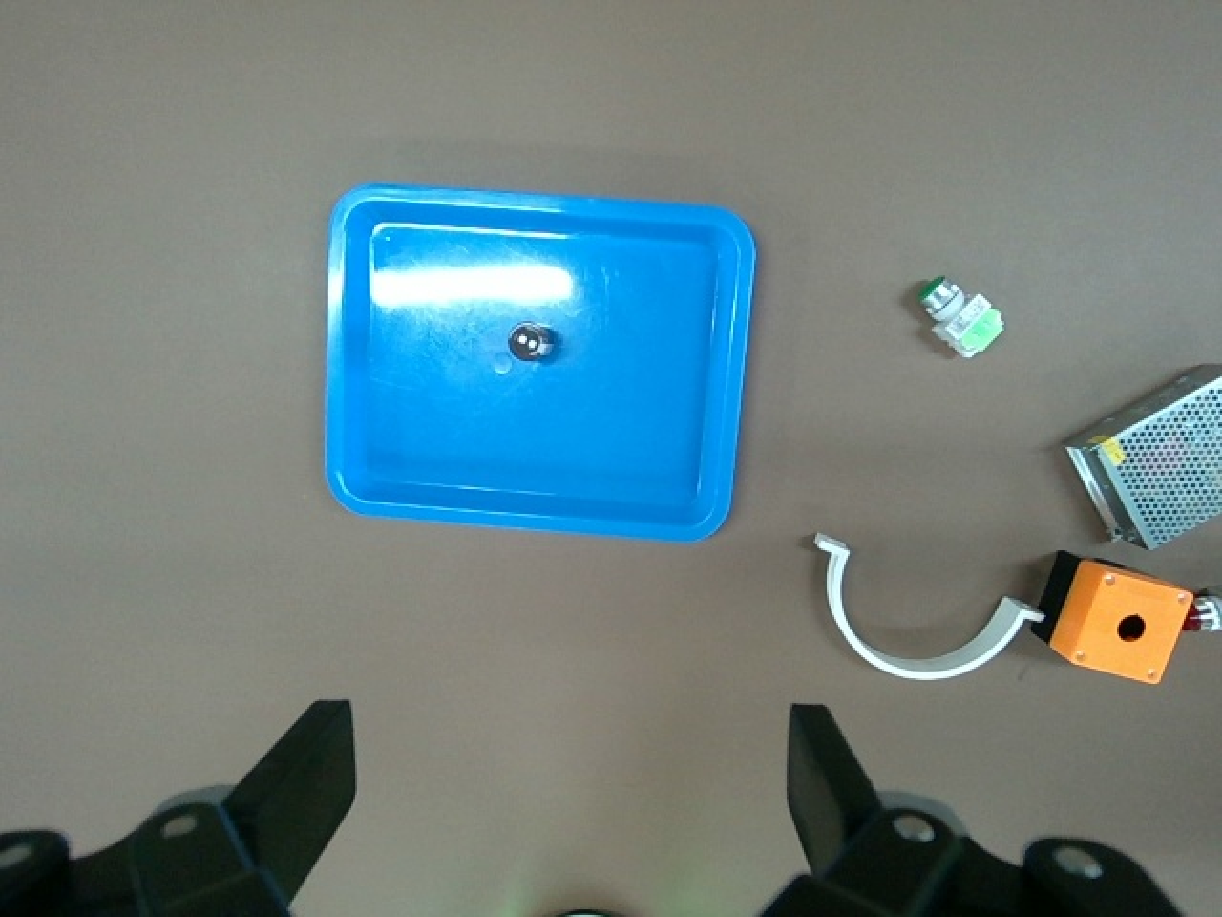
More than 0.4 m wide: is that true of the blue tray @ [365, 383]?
no
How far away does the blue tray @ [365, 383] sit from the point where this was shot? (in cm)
61.9 cm
